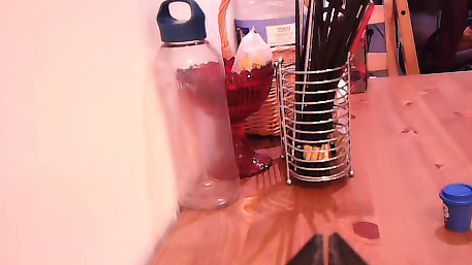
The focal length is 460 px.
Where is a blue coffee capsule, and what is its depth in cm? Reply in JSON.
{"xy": [458, 206], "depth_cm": 48.9}
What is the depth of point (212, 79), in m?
0.522
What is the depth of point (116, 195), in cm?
45.5
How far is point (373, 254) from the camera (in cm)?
46.6
